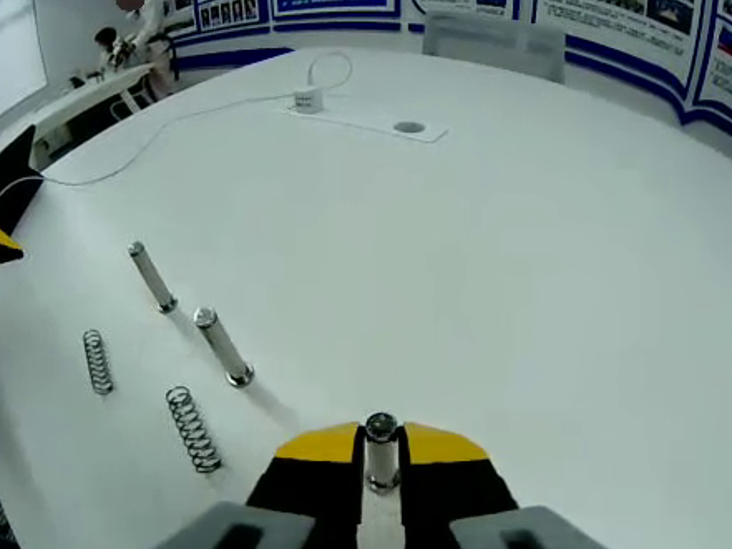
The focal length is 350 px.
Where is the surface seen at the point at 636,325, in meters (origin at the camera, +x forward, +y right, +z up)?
(0.200, 0.197, -0.040)

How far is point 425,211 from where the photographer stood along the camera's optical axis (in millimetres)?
300

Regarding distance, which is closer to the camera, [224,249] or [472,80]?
[224,249]

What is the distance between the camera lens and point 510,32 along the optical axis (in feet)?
2.505

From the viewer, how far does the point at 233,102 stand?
58.5 centimetres

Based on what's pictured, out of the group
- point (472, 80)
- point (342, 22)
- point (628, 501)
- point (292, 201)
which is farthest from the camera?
point (342, 22)

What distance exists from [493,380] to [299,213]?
0.212 meters

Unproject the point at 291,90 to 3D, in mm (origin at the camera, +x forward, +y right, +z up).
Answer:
(609, -150, 359)

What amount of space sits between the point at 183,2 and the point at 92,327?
4212 millimetres

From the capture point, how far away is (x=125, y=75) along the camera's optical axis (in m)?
1.474

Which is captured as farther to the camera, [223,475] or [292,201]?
[292,201]

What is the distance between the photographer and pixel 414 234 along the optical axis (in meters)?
0.278

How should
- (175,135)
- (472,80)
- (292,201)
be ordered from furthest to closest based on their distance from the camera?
(472,80) → (175,135) → (292,201)

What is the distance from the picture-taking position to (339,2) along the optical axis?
1.903m

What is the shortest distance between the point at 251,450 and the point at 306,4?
2.851m

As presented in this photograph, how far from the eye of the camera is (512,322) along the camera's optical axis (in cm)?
21.3

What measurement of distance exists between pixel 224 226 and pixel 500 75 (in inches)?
29.98

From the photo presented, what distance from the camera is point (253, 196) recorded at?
328 millimetres

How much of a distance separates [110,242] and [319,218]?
8.85 inches

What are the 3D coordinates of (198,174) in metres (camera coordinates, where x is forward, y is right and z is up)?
(0.373, -0.201, 0.117)

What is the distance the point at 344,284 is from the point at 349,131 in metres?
0.274

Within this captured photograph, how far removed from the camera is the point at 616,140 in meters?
0.452
